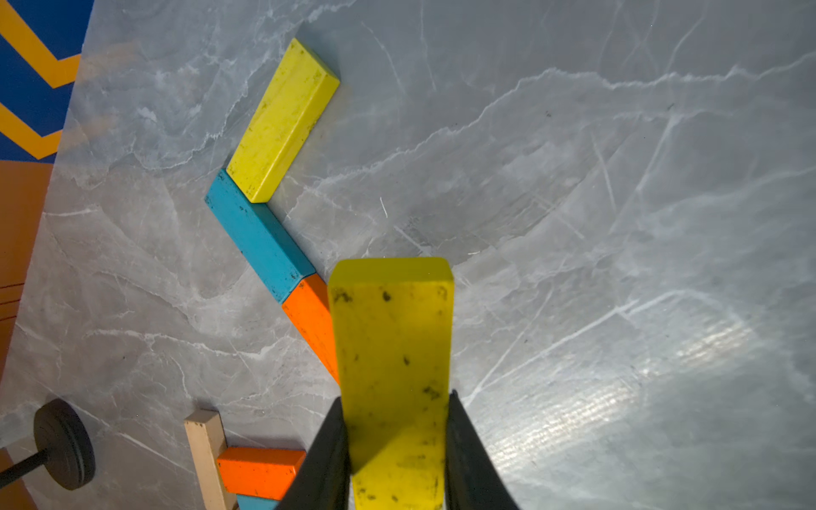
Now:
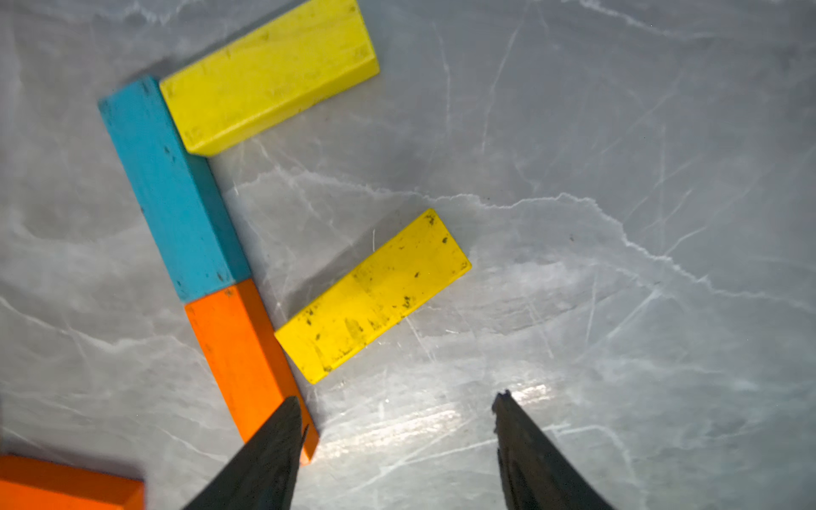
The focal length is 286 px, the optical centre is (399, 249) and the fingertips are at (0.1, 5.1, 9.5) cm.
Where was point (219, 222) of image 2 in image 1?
[283, 241]
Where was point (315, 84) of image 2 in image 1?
[299, 116]
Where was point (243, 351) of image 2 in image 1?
[323, 325]
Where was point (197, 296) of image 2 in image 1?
[285, 296]
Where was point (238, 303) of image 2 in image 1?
[309, 290]
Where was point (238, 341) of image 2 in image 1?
[318, 319]
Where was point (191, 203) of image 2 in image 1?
[263, 234]
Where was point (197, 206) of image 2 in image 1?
[266, 234]
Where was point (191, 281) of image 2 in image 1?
[279, 287]
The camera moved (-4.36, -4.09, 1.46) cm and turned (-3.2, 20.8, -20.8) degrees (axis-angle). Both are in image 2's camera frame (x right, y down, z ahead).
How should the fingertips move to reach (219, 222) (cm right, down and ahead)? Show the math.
Same point in image 1: (283, 241)
Lens distortion: small
Without the rotation = (283, 241) rotated by (3.2, -20.8, 20.8) degrees = (152, 147)
Shift in y = 147 - 222 = -75 px
Pixels from centre = 147 - 249 = -102 px
Depth = (focal length · move down - pixels from centre · move ahead) / shift = (286 · (-4.09) - (-102) · 1.46) / (-75) = (-1169.74 - (-148.92)) / (-75) = -1020.82 / (-75) = 13.6 cm
Right of the camera = (x - centre x) · depth / focal length = (219 - 399) · 13.6 / 286 = -8.6 cm
Down from the camera = (y - centre y) · depth / focal length = (222 - 249) · 13.6 / 286 = -1.3 cm
Offset = (right, down, depth) - fingertips = (-8.6, -1.3, 13.6) - (0.1, 5.1, 9.5) = (-8.7, -6.4, 4.1) cm
Would the fingertips close on that exact spot? no
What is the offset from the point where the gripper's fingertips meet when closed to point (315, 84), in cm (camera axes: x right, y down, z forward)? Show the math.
Same point in image 1: (299, 116)
Lens distortion: small
Without the rotation = (299, 116) rotated by (3.2, -20.8, 20.8) degrees = (232, 14)
Shift in x = 232 - 315 = -83 px
Pixels from centre = 232 - 399 = -167 px
Depth = (focal length · move right - pixels from centre · move ahead) / shift = (286 · (-4.36) - (-167) · 1.46) / (-83) = (-1246.96 - (-243.82)) / (-83) = -1003.14 / (-83) = 12.1 cm
Right of the camera ≈ -3.6 cm
Down from the camera ≈ -6.5 cm
Offset = (right, down, depth) - fingertips = (-3.6, -6.5, 12.1) - (0.1, 5.1, 9.5) = (-3.7, -11.6, 2.6) cm
Would the fingertips close on that exact spot? no
